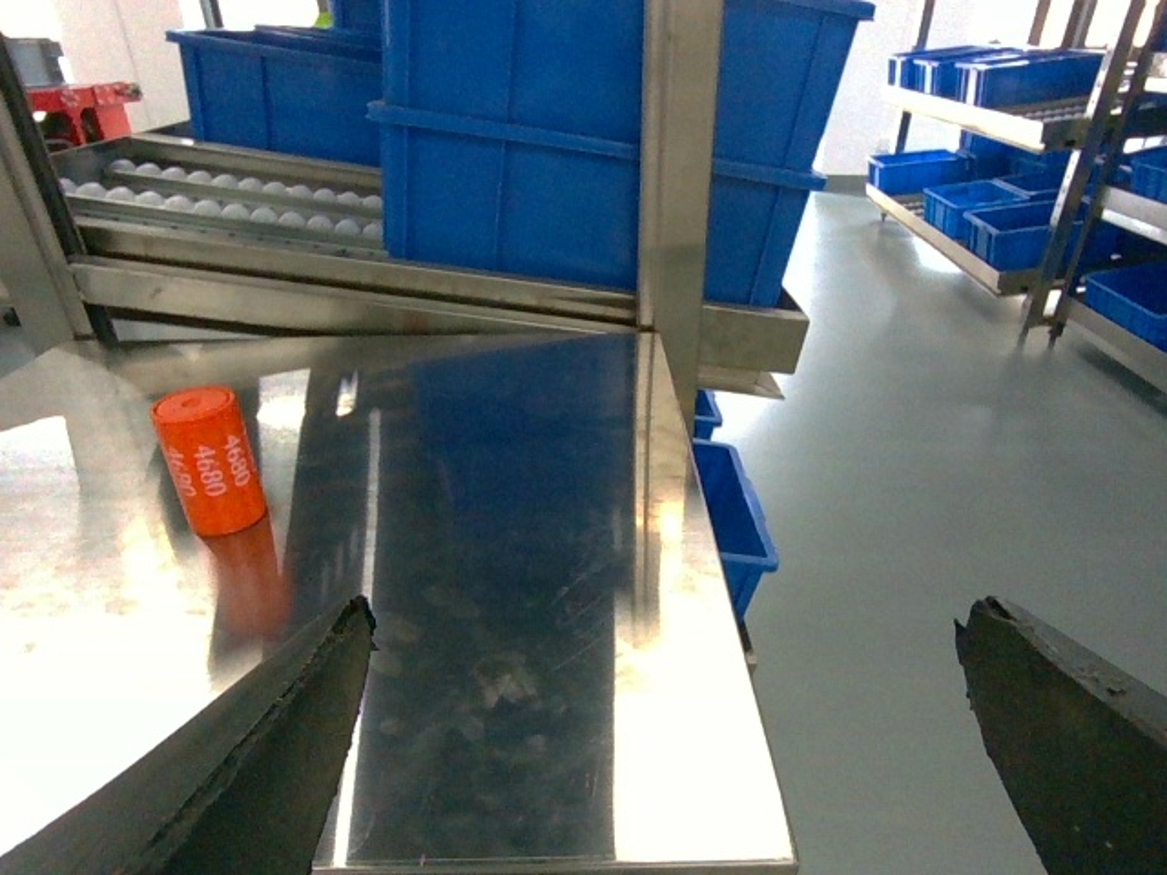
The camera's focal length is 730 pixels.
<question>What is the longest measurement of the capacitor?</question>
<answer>9.4 centimeters.</answer>
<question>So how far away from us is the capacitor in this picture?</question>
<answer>43.6 centimeters.</answer>
